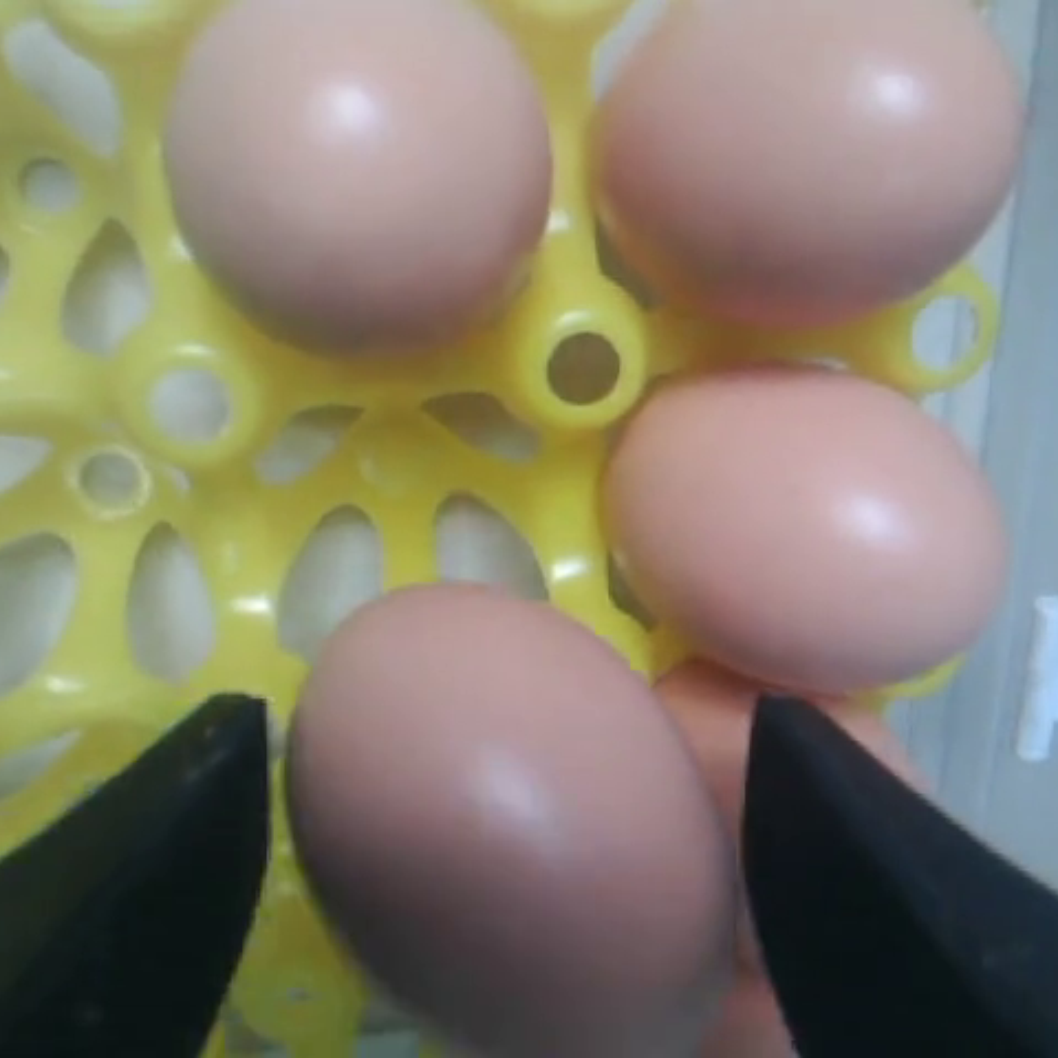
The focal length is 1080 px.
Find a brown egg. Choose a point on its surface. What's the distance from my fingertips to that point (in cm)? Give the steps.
Where the fingertips would meet: pixel (515, 771), depth ≈ 12.0 cm
Brown egg: pixel (360, 170), depth ≈ 9.9 cm
Forward = object depth - fingertip depth = 9.9 - 12.0 = -2.1 cm
Right of the fingertips ≈ -1.4 cm
Down from the fingertips ≈ -6.0 cm
Straight-line distance = √(forward² + right² + down²) = √((-2.1)² + (-1.4)² + (-6.0)²) = 6.5 cm
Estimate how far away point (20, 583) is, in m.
0.171
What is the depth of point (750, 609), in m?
0.131
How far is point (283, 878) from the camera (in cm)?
16.2
